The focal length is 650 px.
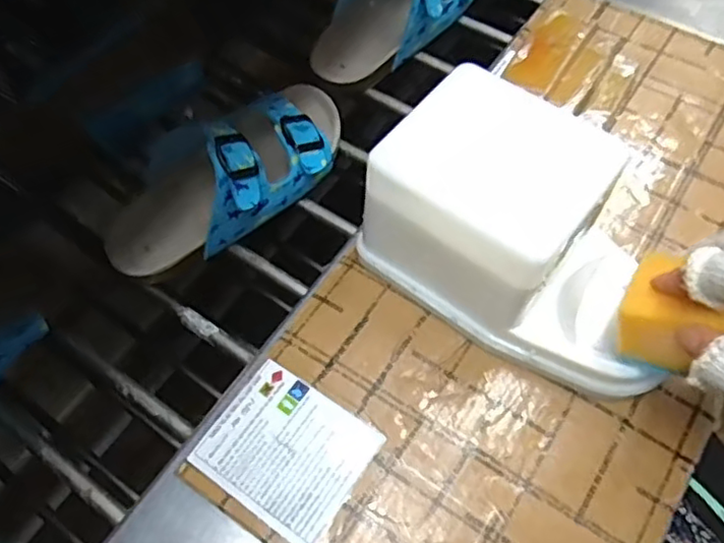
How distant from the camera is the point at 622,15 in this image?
1.808 feet

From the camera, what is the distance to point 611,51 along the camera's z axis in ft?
1.644

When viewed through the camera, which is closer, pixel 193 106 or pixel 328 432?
pixel 328 432

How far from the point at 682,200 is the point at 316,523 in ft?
1.057

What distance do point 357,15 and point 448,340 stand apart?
35.5 centimetres

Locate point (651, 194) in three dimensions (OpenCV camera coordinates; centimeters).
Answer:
(19.6, -5.2, 45.8)

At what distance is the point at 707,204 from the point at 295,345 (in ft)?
0.965

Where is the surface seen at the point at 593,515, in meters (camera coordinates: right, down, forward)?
(0.122, 0.129, 0.355)

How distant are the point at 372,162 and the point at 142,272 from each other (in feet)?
0.706

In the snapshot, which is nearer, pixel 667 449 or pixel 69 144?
pixel 667 449

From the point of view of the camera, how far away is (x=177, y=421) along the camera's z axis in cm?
41.9

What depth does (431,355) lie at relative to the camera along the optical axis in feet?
1.295

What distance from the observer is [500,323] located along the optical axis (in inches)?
14.79

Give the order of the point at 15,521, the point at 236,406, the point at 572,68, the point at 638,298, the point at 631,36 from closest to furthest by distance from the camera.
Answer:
the point at 638,298 < the point at 236,406 < the point at 572,68 < the point at 631,36 < the point at 15,521

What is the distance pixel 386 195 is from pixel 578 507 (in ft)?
0.640

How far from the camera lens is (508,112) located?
0.363 meters

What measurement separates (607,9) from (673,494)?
0.389 meters

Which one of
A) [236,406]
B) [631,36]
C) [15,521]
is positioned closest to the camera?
[236,406]

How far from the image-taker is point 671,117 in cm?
49.2

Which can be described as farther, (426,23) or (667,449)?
(426,23)

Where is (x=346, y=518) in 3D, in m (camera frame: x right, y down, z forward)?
(-0.009, 0.132, 0.347)

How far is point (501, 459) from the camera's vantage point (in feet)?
1.201

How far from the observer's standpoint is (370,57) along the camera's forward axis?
58.4cm
